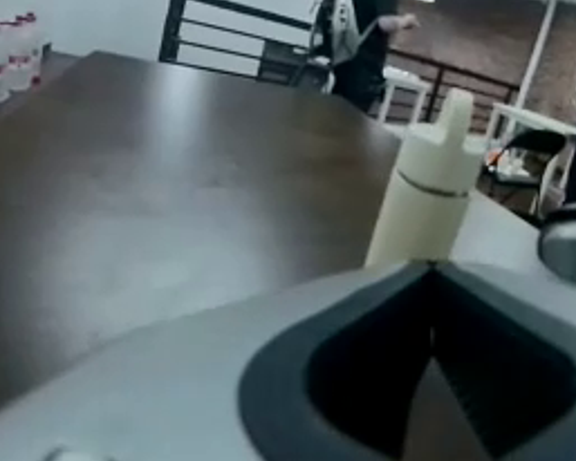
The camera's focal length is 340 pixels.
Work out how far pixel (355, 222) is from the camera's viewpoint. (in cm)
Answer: 42.7 cm
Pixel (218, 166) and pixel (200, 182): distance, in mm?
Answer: 56 mm
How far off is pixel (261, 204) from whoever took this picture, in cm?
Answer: 42.7 cm
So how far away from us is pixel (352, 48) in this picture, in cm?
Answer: 153.7 cm
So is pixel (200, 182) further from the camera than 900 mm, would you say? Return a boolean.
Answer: False
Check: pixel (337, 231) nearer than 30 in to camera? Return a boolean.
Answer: True
